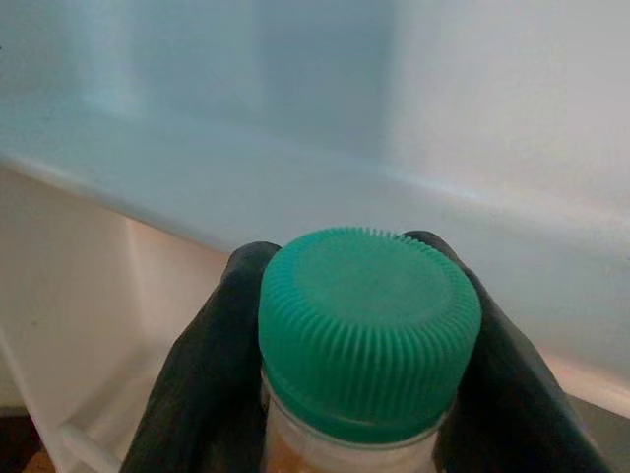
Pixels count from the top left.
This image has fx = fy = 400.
The point at x=407, y=192 appears at a camera distance of 0.143 m.
The camera sees the point at x=499, y=215 at a depth of 0.133 m.
The camera sees the point at x=382, y=133 at a depth of 0.142 m.
In this image, the depth of the point at x=411, y=293 is roughly 0.062 m.
